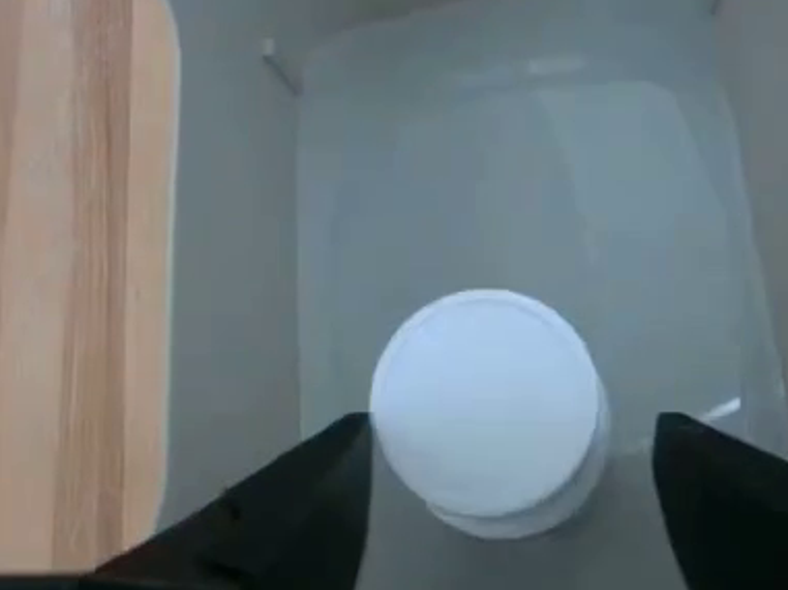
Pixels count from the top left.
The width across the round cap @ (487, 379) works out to 0.033 m.
